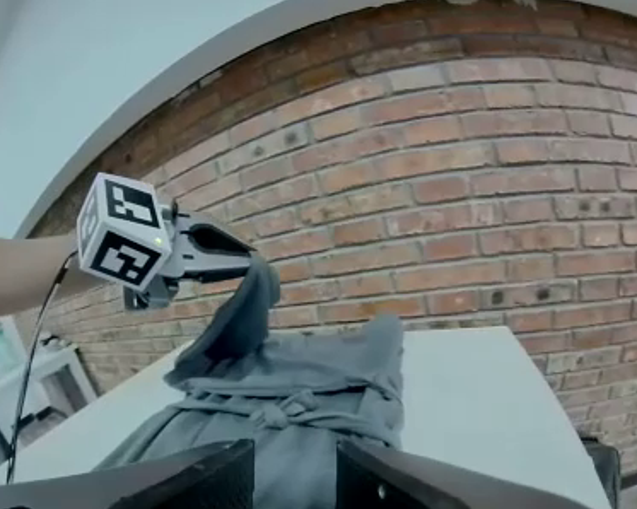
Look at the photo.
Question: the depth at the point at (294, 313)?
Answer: Approximately 63.6 centimeters

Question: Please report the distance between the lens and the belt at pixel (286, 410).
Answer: Approximately 25.6 centimeters

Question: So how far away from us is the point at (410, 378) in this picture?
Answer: Approximately 33.2 centimeters

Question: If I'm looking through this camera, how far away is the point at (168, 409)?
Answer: Approximately 27.7 centimeters

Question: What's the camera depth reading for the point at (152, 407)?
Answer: Approximately 34.2 centimeters

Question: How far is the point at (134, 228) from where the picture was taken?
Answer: Approximately 19.2 centimeters

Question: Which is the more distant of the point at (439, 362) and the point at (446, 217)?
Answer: The point at (446, 217)

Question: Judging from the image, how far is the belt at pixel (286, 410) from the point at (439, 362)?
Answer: Approximately 24.7 centimeters

